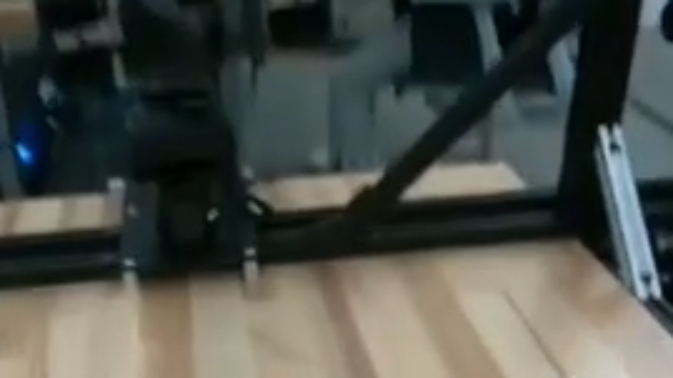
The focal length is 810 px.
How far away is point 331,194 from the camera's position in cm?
90.8

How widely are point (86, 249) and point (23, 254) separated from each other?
0.063 metres

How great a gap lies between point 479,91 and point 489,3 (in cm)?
172.4

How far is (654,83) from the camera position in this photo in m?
4.298

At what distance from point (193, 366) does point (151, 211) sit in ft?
0.786

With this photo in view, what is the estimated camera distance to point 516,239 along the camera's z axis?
0.846m

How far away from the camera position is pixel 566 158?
0.840m

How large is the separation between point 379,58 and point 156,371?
1.990 meters

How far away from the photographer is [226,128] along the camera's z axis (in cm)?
68.0

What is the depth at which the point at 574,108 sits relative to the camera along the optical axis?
811 mm

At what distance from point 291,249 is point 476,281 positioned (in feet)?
0.582

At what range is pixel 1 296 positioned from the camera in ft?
2.372

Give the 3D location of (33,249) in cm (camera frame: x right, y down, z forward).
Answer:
(-30.4, 5.9, 77.9)

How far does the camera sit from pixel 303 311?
71.6 centimetres

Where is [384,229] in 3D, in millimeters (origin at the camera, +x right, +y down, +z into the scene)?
(44, 42, 830)

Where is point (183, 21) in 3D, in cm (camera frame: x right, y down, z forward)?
(-9.4, -10.0, 49.4)

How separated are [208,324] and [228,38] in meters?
0.284

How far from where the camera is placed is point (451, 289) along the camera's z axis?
0.761m
